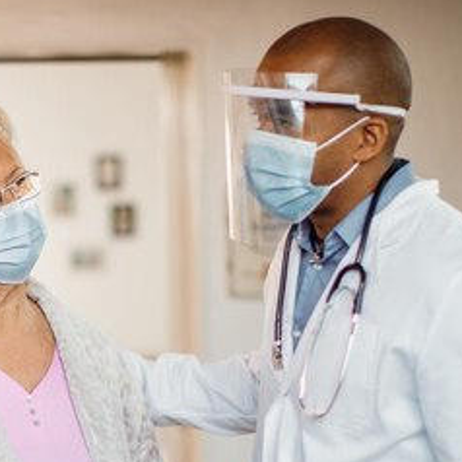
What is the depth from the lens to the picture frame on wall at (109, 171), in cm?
624.2
